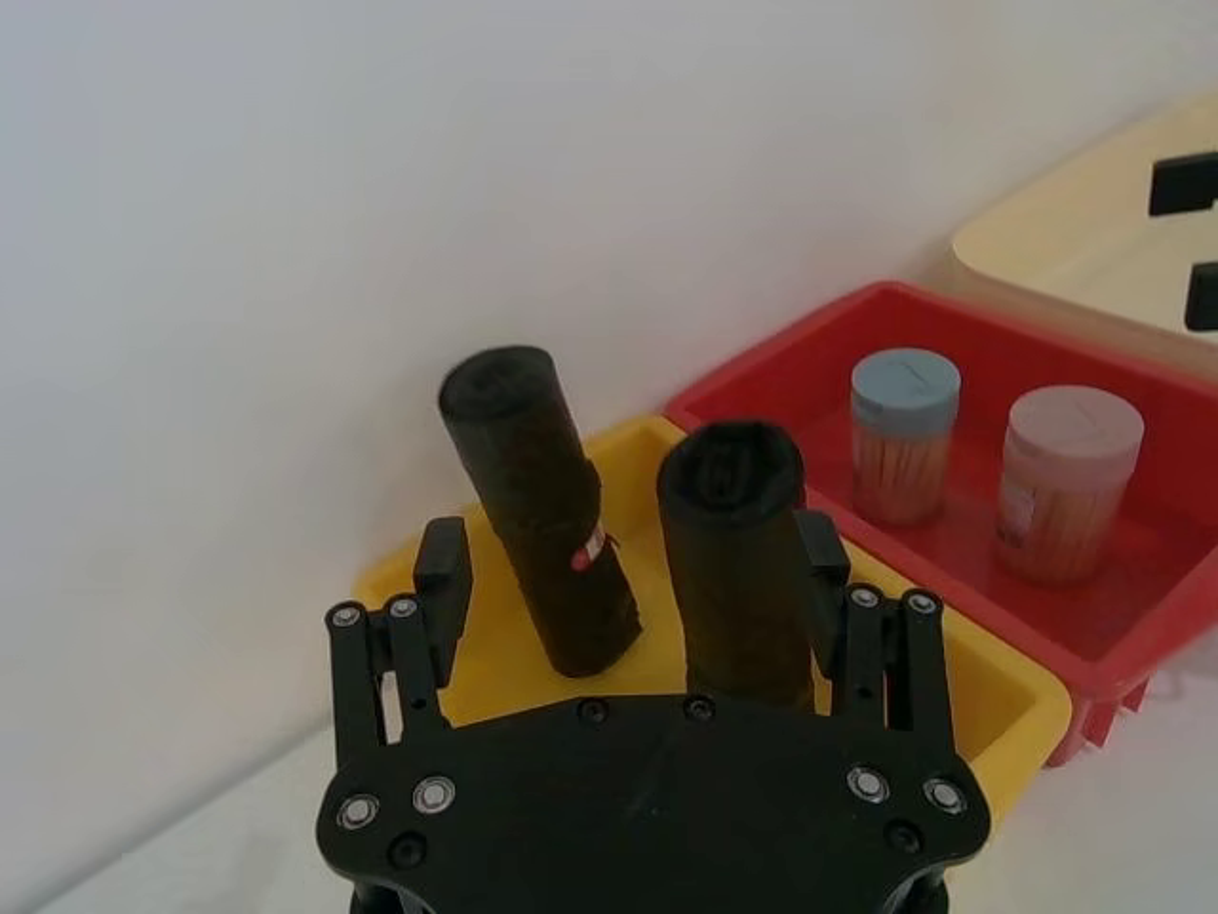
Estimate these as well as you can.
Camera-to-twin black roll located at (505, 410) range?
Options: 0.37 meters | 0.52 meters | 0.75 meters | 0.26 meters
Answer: 0.26 meters
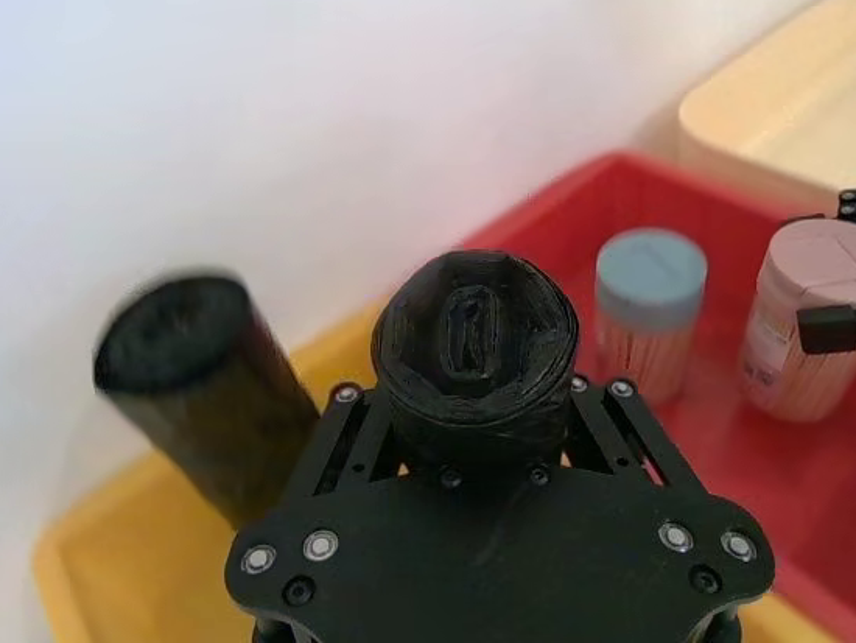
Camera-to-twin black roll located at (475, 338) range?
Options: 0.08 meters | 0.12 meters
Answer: 0.12 meters
